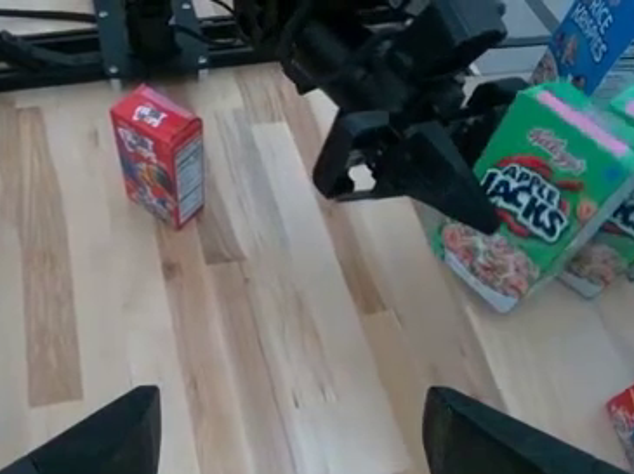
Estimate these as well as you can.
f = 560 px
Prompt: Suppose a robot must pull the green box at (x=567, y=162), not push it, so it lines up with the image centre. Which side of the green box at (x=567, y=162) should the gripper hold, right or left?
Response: Left

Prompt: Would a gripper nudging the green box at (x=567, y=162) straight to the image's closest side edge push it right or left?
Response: Right

